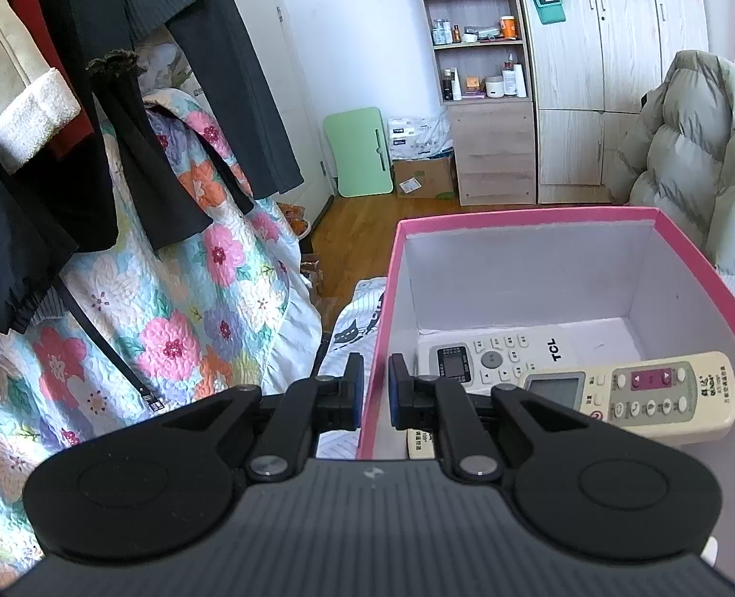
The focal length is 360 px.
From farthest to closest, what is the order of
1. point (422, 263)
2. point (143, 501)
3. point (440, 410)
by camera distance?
point (422, 263) > point (440, 410) > point (143, 501)

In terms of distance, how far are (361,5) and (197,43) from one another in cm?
149.7

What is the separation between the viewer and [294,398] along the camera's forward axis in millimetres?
86

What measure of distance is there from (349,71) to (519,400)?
89.27 inches

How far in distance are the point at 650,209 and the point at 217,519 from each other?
11.20 inches

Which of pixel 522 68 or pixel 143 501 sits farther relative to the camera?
pixel 522 68

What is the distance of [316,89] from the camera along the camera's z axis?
6.516 feet

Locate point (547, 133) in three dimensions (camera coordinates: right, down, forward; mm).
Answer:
(928, -837, 1530)

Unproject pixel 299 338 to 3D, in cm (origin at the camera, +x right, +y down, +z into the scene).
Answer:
(-21.2, 12.4, 109.5)

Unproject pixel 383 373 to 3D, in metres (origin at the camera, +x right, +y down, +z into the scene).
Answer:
(0.007, 0.032, 0.153)

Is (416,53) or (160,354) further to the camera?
(416,53)

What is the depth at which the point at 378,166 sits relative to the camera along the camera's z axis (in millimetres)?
2224

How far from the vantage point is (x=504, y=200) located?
1873 millimetres

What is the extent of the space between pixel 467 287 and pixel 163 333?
61.6 centimetres

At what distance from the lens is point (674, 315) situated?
7.20 inches

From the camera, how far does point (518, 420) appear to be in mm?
72

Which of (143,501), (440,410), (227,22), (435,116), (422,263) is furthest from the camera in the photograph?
(435,116)

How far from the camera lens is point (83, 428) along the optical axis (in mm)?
477

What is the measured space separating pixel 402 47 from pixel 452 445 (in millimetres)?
2175

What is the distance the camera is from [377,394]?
5.52 inches

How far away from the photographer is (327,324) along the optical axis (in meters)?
1.437

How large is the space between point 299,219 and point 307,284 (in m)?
0.564

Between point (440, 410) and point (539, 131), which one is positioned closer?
point (440, 410)
